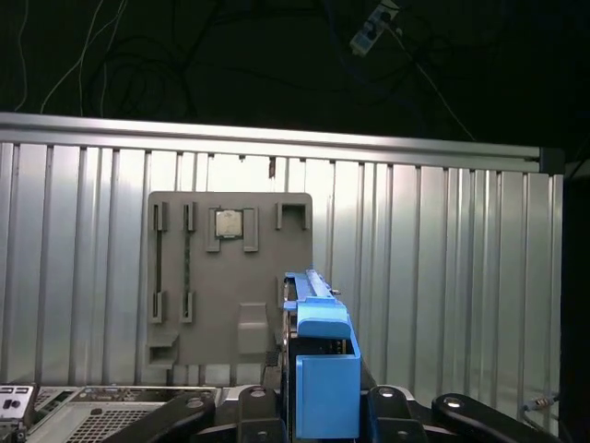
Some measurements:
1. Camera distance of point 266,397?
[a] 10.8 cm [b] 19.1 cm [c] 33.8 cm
a
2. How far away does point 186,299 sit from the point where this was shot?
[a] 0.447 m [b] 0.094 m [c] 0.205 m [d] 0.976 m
a
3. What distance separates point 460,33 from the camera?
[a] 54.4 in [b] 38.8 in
a
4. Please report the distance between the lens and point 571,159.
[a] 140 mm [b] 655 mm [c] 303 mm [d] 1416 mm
d
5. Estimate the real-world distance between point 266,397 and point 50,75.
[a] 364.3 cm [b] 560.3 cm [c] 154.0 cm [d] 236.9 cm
c
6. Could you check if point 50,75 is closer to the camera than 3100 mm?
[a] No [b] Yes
b
